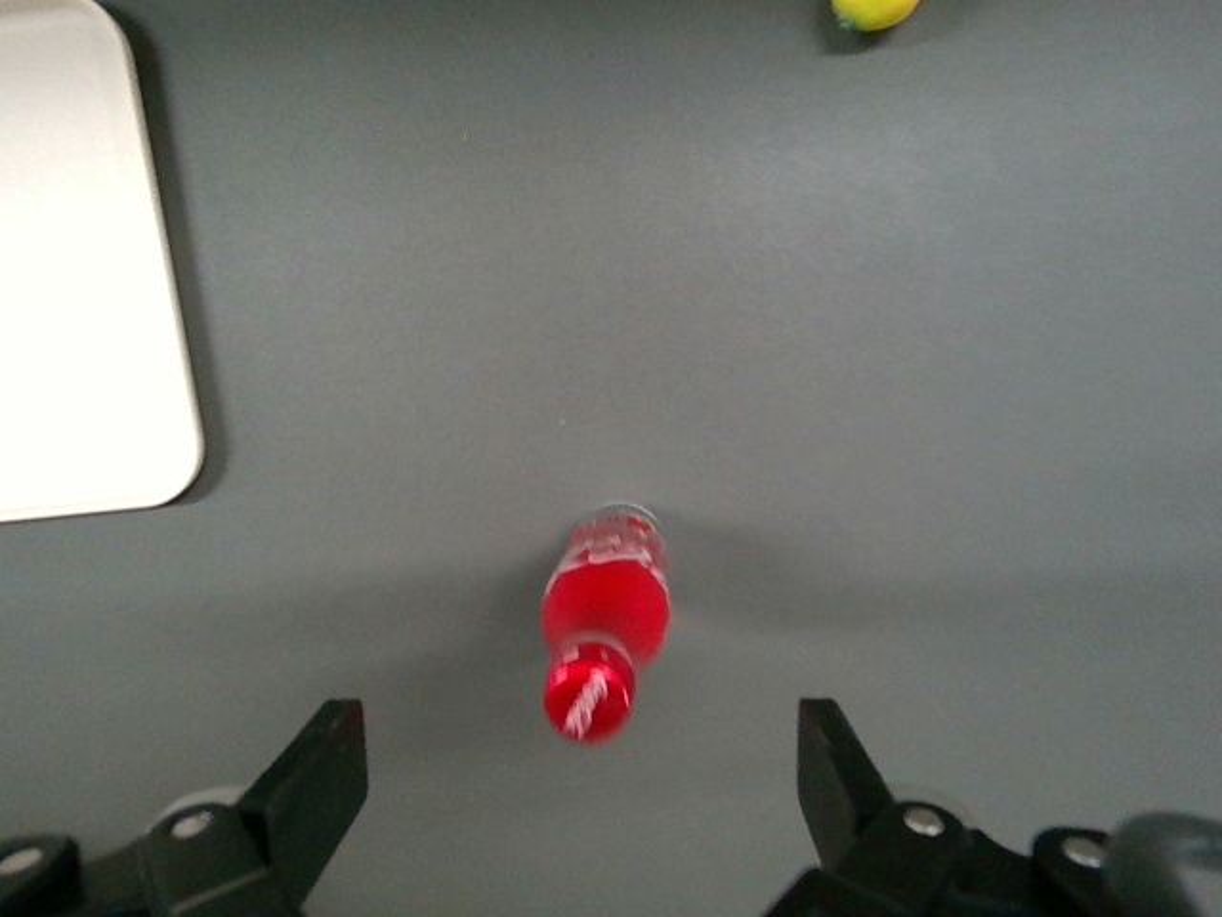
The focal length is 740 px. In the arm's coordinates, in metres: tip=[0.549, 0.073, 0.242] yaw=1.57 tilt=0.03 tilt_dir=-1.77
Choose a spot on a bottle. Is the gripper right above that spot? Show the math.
Bottle: at (606, 616)
Where the gripper would land: (610, 539)
Offset right in the picture ≈ 0.001 m
Offset up in the picture ≈ -0.015 m
Picture right, in the arm's axes = (cos(yaw), sin(yaw)) = (cos(1.57), sin(1.57)) = (0.001, 1.000)
Picture up, in the arm's axes = (-sin(yaw), cos(yaw)) = (-1.000, 0.001)
Move = offset right × picture right + offset up × picture up = 0.001 × (0.001, 1.000) + (-0.015) × (-1.000, 0.001) = (0.015, 0.001) m
New position = tip + move = (0.549, 0.073) + (0.015, 0.001) = (0.564, 0.074) m
Length of the move = √(0.015² + 0.001²) = 0.015 m
Lined up (within 0.02 m)? 0.015 < 0.02, so yes
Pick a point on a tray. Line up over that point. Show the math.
Tray: at (88, 289)
Where the gripper would land: (610, 539)
Offset right in the picture ≈ -0.281 m
Offset up in the picture ≈ 0.120 m
Picture right, in the arm's axes = (cos(yaw), sin(yaw)) = (cos(1.57), sin(1.57)) = (0.001, 1.000)
Picture up, in the arm's axes = (-sin(yaw), cos(yaw)) = (-1.000, 0.001)
Move = offset right × picture right + offset up × picture up = -0.281 × (0.001, 1.000) + 0.120 × (-1.000, 0.001) = (-0.120, -0.281) m
New position = tip + move = (0.549, 0.073) + (-0.120, -0.281) = (0.429, -0.208) m
Length of the move = √((-0.120)² + (-0.281)²) = 0.306 m
Lined up before the move (within 0.02 m)? 0.306 ≥ 0.02, so no
